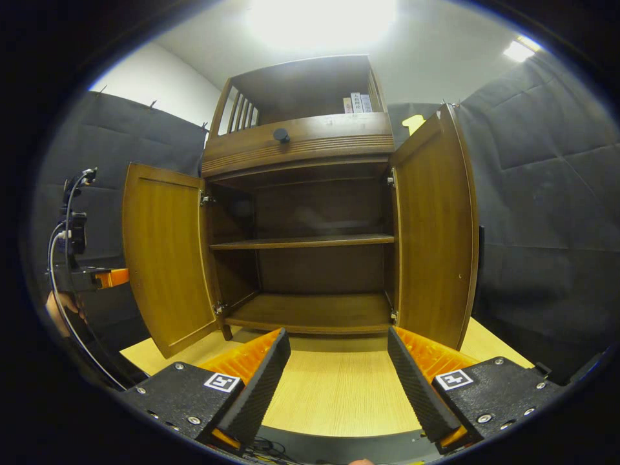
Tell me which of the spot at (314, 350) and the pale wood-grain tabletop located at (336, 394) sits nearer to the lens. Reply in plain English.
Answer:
Going with the pale wood-grain tabletop located at (336, 394).
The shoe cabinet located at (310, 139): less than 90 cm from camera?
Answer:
Yep.
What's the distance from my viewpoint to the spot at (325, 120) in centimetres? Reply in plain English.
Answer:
It's roughly 36.5 cm from the lens.
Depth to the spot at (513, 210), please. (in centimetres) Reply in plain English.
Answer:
Depth: 48.2 cm.
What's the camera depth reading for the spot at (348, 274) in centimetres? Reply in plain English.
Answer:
I'd estimate 65.6 cm.
